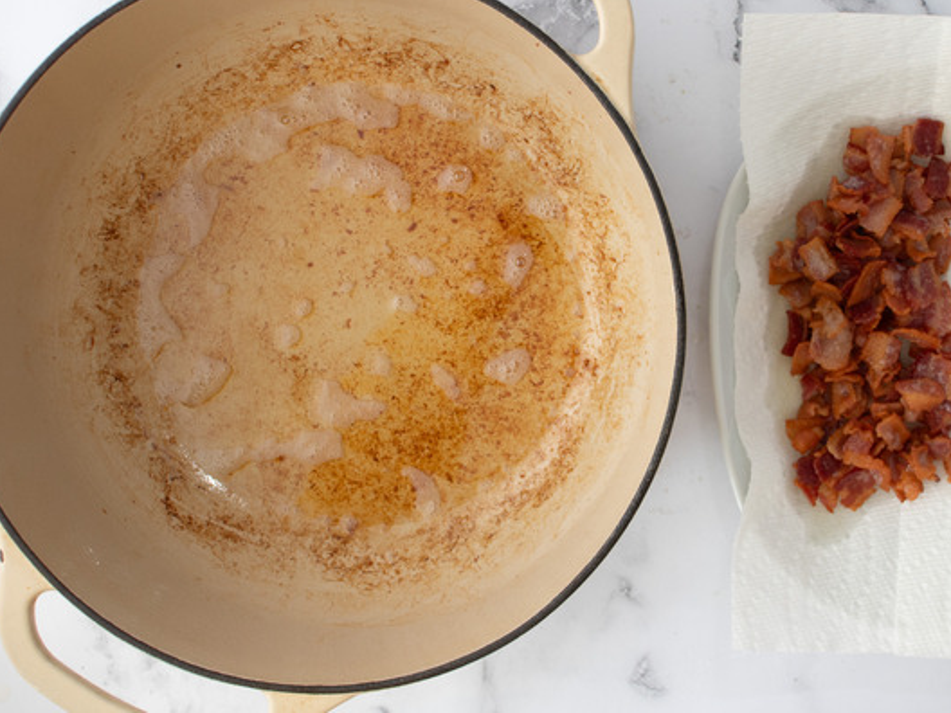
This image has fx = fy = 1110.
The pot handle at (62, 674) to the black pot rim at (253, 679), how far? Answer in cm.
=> 7.5 centimeters
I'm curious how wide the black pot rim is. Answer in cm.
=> 29.7 centimeters wide.
